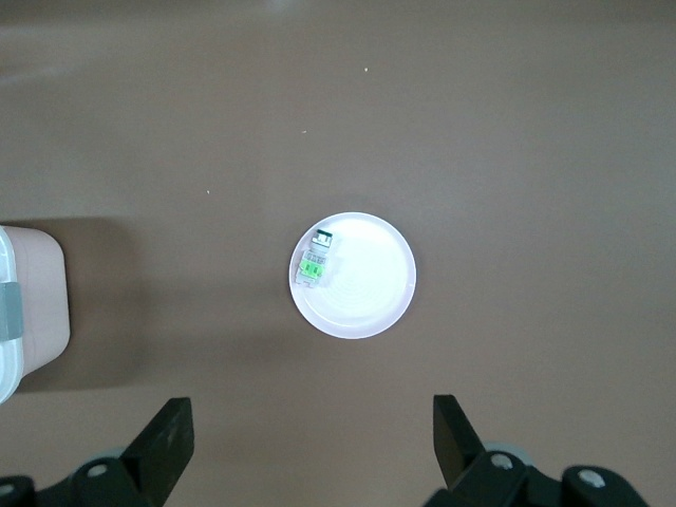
**Question:** What distance separates the pink plate at (370, 290) from the camera in cm?
**Answer:** 60.9

**Question:** Could you estimate how far the spot at pixel (301, 423) is from the camera in cm?
**Answer:** 62.0

**Question:** i need the depth for the spot at pixel (379, 286)
Give it in cm.
**Answer:** 60.9

**Question:** Tell me the distance between the camera and the spot at pixel (211, 76). Give it in cm.
**Answer:** 59.6

**Question:** In this picture, how far from the camera is the spot at pixel (83, 342) in cm?
**Answer:** 61.0

**Question:** From where this photo was taken, how far away is the spot at pixel (110, 203) in cm?
**Answer:** 60.2

**Question:** what depth is the spot at pixel (243, 212) at
Give it in cm.
**Answer:** 60.6

**Question:** Estimate how far from the lens the spot at pixel (141, 466) is. Give it in cm.
**Answer:** 11.3

